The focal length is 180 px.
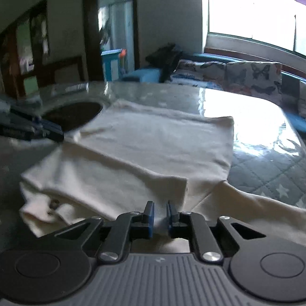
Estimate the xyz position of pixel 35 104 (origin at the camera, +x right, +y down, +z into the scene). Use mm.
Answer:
(-417, -177, 499)

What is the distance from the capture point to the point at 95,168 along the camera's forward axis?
22.1cm

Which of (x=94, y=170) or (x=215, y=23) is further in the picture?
(x=215, y=23)

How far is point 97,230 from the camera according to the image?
3.10 inches

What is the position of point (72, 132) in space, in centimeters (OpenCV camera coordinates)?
(-17.1, -4.7, 34.3)

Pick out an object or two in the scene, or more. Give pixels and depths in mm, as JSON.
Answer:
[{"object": "cloth", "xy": [136, 160], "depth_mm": 237}]

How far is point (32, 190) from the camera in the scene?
0.187 meters

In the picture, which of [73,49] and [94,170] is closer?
[94,170]

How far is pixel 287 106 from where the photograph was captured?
1.385m

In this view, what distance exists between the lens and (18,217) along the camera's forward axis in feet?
0.535

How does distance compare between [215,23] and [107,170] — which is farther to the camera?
[215,23]

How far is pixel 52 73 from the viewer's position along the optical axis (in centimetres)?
224.5

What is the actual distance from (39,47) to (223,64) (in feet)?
9.638

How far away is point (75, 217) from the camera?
0.153 metres

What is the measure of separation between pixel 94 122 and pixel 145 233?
0.963 ft

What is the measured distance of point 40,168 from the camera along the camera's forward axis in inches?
8.54

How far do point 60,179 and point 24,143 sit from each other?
22.0cm

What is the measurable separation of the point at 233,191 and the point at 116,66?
11.488ft
